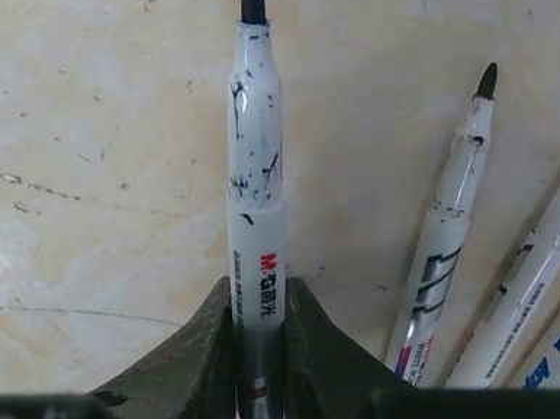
Taking depth into account, the spot at <132, 161> and the spot at <366, 83> are 0.058 metres apart.
The straight-line distance between the spot at <182, 306> and the spot at <469, 299> is 0.077 metres.
Seen from the camera, the spot at <182, 306> lies at a depth of 0.155 metres.
In the real scene, the spot at <531, 97> and the spot at <552, 321> are separated by 0.063 metres, point to point.
The range from the camera to the spot at <366, 83> is 0.127 metres.
Of the spot at <132, 161> and the spot at <293, 406>, the more distant from the viewpoint is the spot at <132, 161>.
Looking through the camera, the spot at <552, 321> is about 0.152 metres away.
The picture puts the spot at <469, 299> at a depth of 0.150 metres.
